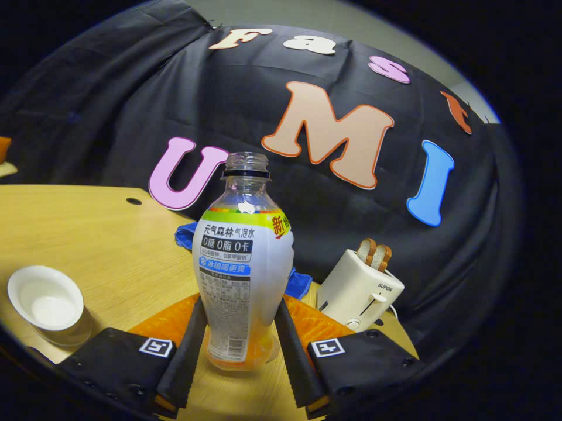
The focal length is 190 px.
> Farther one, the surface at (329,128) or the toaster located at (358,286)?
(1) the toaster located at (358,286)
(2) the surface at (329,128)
2
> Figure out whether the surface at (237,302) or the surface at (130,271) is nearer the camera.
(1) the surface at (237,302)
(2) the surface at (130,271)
1
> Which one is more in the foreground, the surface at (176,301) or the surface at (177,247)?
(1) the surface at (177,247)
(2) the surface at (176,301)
2
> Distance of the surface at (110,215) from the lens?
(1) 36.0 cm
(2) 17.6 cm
1
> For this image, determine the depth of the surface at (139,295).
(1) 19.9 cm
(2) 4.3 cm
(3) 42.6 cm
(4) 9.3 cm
1
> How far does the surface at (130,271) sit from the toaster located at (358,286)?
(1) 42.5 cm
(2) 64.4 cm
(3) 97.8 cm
1
